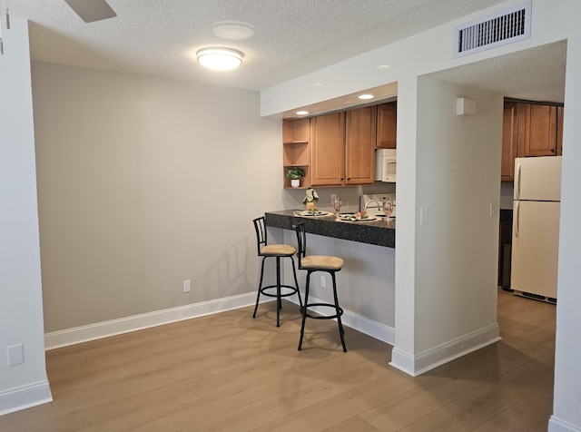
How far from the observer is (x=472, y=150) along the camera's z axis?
331 centimetres

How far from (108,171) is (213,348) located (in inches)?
72.3

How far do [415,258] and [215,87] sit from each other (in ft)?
8.90

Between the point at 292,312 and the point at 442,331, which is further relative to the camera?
the point at 292,312

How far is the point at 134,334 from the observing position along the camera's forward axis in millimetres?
3889

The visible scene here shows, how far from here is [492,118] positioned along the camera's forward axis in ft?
11.3

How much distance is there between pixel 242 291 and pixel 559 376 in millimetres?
3154

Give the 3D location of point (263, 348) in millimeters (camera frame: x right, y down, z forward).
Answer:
(-226, 1120, 3516)

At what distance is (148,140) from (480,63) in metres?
2.90

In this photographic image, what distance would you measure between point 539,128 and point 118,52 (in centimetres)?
466

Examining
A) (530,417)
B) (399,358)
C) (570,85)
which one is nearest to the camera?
(570,85)

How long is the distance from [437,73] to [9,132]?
8.94 ft

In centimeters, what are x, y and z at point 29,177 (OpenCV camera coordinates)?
(-162, -24, 259)

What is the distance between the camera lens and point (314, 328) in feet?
13.0

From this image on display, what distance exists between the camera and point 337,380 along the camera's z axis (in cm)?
295

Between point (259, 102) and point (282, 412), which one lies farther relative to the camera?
point (259, 102)

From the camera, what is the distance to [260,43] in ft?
9.84

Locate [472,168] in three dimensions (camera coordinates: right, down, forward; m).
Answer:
(1.45, -0.38, 3.33)

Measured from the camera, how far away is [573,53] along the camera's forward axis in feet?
6.73

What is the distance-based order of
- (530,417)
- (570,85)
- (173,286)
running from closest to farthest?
(570,85) → (530,417) → (173,286)

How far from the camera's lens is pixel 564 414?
2188 millimetres

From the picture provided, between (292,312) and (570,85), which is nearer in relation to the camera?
(570,85)

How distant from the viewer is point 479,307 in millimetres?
3490
